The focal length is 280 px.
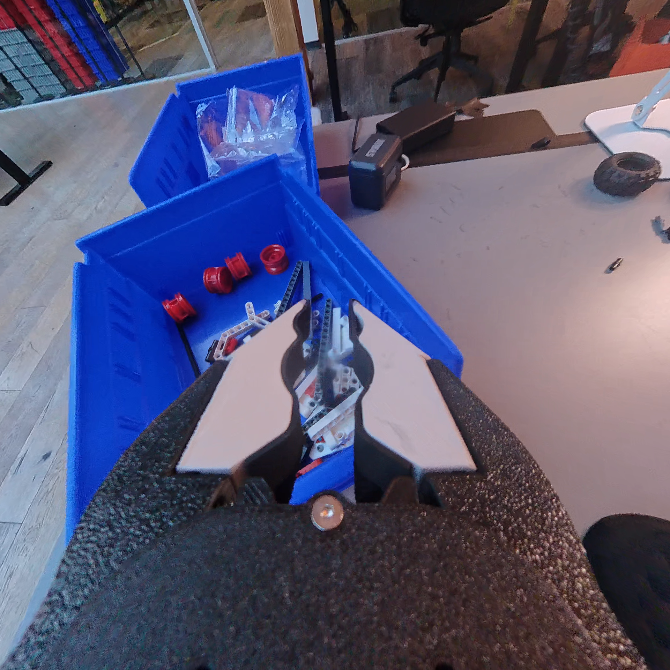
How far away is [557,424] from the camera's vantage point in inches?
8.56

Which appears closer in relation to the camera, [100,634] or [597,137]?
[100,634]

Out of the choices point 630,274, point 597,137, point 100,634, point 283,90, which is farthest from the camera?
point 283,90

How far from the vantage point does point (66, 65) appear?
3198 mm

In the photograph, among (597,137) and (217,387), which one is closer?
(217,387)

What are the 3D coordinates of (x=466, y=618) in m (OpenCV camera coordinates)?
(0.019, 0.041, 0.041)

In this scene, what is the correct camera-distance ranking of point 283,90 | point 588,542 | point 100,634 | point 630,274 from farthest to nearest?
point 283,90
point 630,274
point 588,542
point 100,634

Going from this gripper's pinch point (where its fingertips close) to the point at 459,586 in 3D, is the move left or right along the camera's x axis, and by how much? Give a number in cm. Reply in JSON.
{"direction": "right", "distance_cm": 1.9}

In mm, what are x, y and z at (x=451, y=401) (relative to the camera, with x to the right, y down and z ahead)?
(33, 19, 81)

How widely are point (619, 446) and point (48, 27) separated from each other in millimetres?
5407

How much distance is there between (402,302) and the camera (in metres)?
0.182

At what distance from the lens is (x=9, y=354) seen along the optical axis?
1351 millimetres

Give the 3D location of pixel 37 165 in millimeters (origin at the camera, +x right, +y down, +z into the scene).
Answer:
(-2535, -1442, 2392)

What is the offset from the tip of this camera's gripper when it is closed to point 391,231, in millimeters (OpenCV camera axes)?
(72, -117, 202)

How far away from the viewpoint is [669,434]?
0.667ft

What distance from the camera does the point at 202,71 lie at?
9.949 feet

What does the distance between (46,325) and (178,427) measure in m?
1.948

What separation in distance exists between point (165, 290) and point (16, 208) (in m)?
2.928

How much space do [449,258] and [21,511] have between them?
1.543 metres

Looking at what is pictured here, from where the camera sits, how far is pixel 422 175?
15.89 inches

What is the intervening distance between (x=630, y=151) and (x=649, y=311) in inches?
8.21

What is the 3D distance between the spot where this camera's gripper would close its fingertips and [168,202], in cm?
23.6

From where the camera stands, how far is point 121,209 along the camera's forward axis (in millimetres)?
1832

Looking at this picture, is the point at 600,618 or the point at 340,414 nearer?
the point at 600,618

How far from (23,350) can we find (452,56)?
9.621 ft

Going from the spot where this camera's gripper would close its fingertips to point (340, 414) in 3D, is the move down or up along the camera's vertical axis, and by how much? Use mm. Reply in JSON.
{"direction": "down", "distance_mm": 77}

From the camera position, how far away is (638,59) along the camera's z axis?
1.398m
